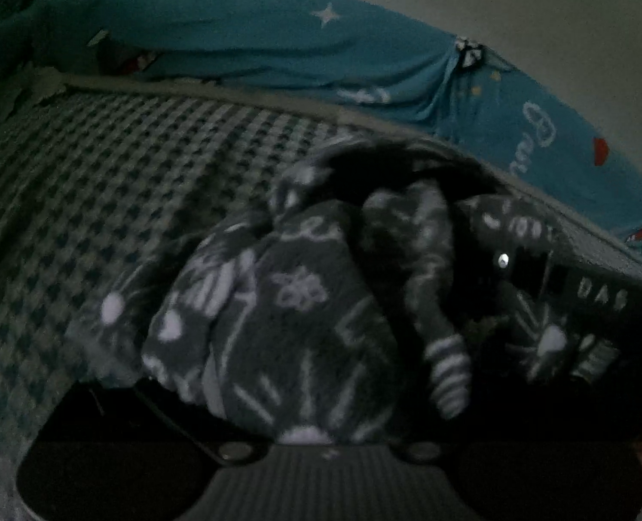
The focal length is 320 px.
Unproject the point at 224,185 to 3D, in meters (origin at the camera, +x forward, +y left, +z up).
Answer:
(0.261, 0.082, 0.065)

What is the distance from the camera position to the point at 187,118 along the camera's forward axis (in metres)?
0.321

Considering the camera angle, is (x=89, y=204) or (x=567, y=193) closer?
(x=89, y=204)

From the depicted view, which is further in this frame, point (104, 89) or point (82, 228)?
point (104, 89)

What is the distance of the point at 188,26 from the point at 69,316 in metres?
0.417

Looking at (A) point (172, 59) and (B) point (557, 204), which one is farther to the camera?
(B) point (557, 204)

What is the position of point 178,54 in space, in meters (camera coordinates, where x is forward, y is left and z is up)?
(0.359, 0.206, 0.301)

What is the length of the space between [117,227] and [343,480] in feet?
0.756

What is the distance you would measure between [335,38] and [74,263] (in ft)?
1.314

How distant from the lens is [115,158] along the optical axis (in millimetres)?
252

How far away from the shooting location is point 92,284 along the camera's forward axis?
0.170 metres

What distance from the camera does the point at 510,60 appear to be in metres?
0.401

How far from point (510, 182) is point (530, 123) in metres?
0.111

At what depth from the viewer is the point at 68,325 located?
14.7cm

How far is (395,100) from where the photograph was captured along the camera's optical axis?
0.396 meters

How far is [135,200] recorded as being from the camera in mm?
227

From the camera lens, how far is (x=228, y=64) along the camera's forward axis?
0.374m
